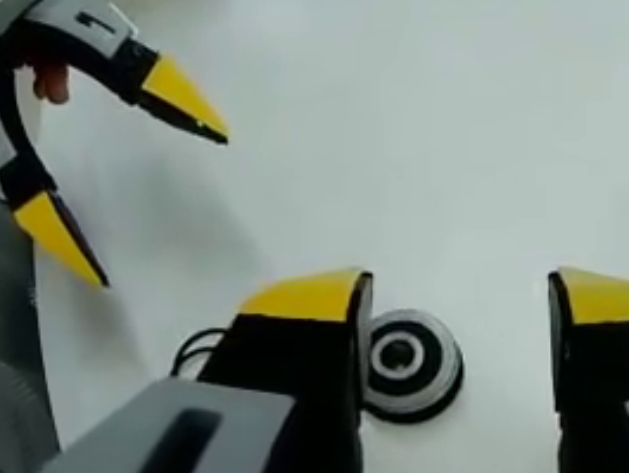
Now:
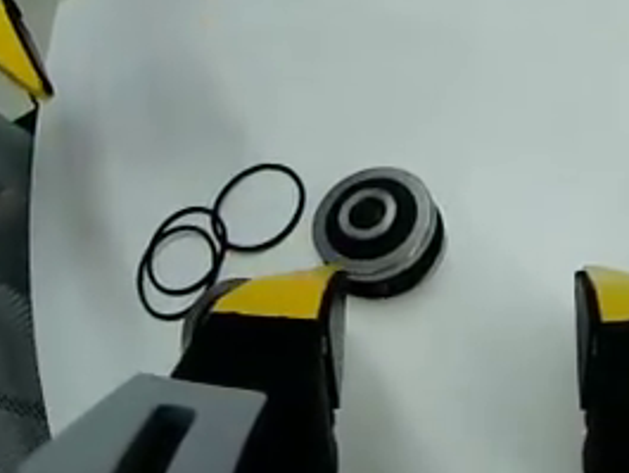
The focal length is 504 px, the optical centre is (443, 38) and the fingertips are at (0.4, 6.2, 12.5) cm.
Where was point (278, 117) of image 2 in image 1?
[284, 226]
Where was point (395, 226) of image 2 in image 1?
[422, 370]
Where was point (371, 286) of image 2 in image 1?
[400, 416]
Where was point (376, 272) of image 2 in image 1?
[404, 406]
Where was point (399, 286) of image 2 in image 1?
[425, 415]
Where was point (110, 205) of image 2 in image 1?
[123, 306]
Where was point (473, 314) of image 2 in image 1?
[490, 436]
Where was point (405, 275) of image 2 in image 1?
[430, 408]
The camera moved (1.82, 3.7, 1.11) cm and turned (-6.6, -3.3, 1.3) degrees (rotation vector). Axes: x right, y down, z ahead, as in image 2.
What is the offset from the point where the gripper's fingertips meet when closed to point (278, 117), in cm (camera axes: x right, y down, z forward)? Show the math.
Same point in image 1: (284, 226)
Lens distortion: too large to triangulate
Estimated depth ≈ 23.0 cm
Right of the camera ≈ -7.9 cm
Down from the camera ≈ 3.8 cm
From the fingertips = (right, down, depth) - fingertips = (-7.9, 3.8, 23.0) - (0.4, 6.2, 12.5) = (-8.3, -2.4, 10.5) cm
Between the fingers? no
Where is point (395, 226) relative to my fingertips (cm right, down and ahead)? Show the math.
Same point in image 1: (422, 370)
Lens distortion: too large to triangulate
Estimated depth ≈ 14.6 cm
Right of the camera ≈ -1.5 cm
Down from the camera ≈ 5.8 cm
From the fingertips = (right, down, depth) - fingertips = (-1.5, 5.8, 14.6) - (0.4, 6.2, 12.5) = (-1.9, -0.4, 2.1) cm
Between the fingers? no
